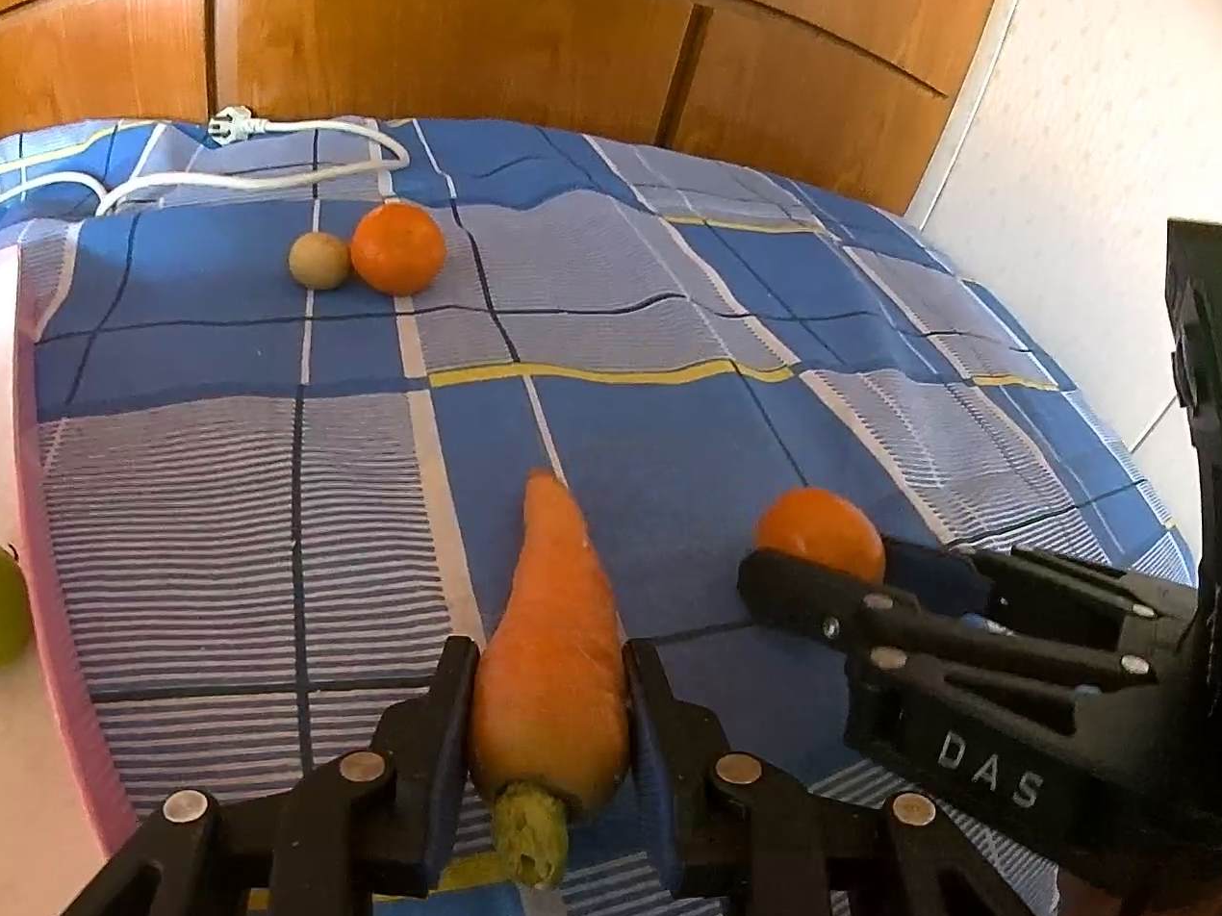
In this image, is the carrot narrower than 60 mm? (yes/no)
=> Yes.
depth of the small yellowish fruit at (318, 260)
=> Roughly 218 mm.
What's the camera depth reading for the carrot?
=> Roughly 95 mm.
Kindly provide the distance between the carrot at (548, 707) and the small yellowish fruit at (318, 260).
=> Roughly 205 mm.
